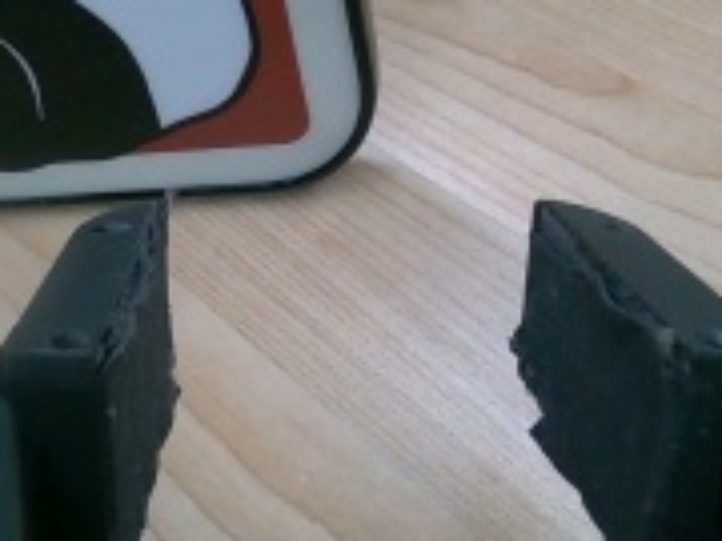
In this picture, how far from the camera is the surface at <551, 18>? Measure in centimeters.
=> About 20.0 centimeters.
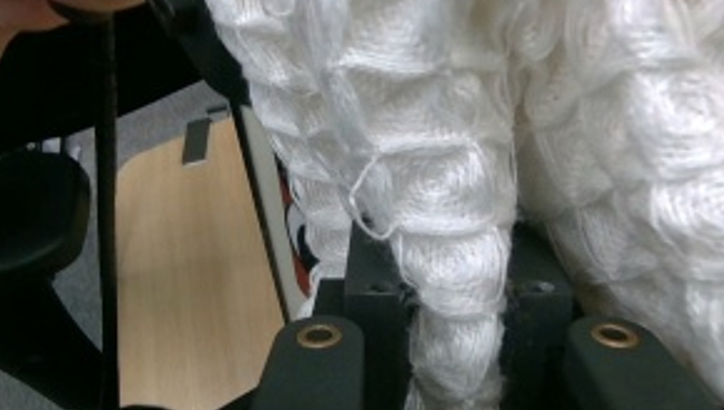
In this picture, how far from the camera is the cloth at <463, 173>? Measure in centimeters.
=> About 7.4 centimeters.
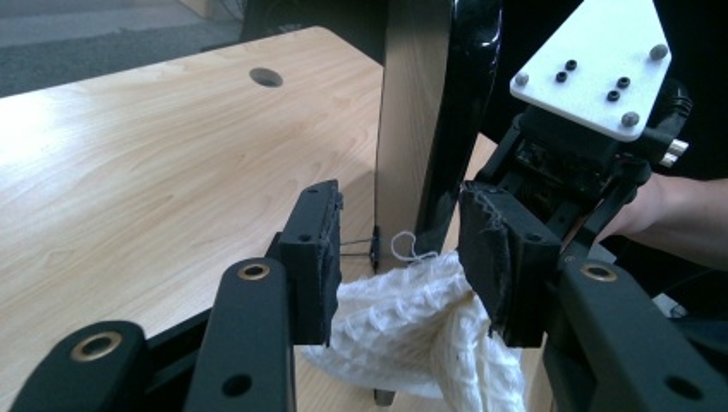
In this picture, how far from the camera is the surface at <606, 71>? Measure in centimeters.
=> About 14.5 centimeters.
